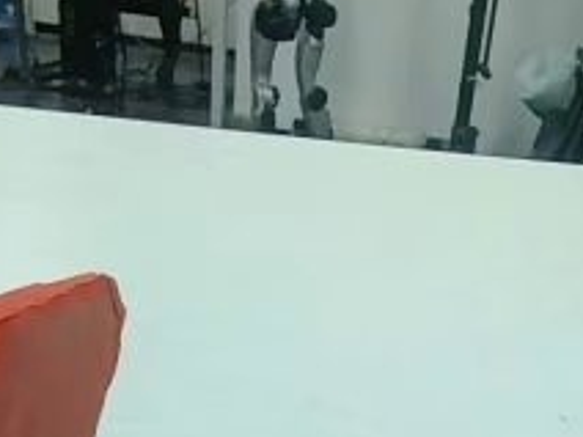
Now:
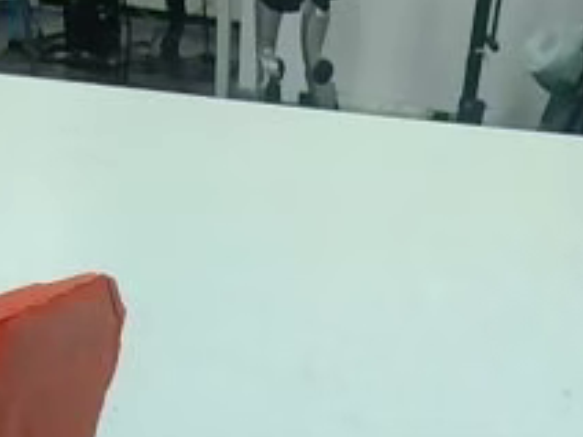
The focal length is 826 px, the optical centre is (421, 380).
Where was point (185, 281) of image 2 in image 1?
[189, 311]
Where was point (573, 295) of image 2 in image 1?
[568, 322]
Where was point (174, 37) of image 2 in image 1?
[169, 65]
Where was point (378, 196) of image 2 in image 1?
[375, 225]
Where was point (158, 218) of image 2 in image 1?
[160, 248]
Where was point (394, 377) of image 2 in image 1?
[395, 405]
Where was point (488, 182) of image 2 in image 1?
[483, 211]
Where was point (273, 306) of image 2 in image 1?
[275, 335]
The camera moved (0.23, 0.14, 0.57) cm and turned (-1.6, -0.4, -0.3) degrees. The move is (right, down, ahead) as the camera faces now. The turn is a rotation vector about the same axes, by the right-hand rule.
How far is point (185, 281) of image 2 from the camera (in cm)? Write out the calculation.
In image 1: (189, 311)
Lens distortion: small
With the camera's turn undone = (189, 311) rotated by (1.6, 0.4, 0.3) degrees = (195, 287)
Shift in x = 195 − 185 = 10 px
Pixels from centre = 195 − 421 = -226 px
Depth = (focal length × move right − pixels from centre × move ahead) ÷ shift = (826 × 0.23 − (-226) × 0.57) ÷ 10 = (189.98 − (-128.82)) ÷ 10 = 318.8 ÷ 10 = 31.9 cm
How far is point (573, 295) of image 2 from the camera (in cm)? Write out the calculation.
In image 1: (568, 322)
Lens distortion: small
With the camera's turn undone = (568, 322) rotated by (1.6, 0.4, 0.3) degrees = (575, 299)
Shift in y = 299 − 295 = 4 px, too small to triangulate
Depth ≈ 35.7 cm
